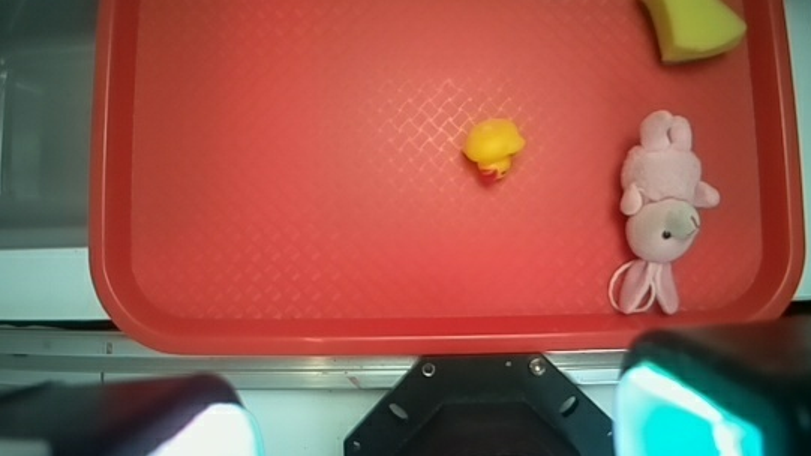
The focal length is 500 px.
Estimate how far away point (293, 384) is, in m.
0.284
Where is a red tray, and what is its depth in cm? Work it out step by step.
Position in the image: (290, 320)
Edge pixels: (95, 108), (792, 108)
Apparent size = 792 − 95 = 697 px
Physical size ≈ 40.9 cm
Distance from the camera = focal length × physical size / apparent size = 500 × 40.9 / 697 = 29.3 cm
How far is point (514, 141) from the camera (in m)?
0.268
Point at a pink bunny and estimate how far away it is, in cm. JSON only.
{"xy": [661, 204], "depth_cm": 26.1}
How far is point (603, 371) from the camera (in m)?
0.285
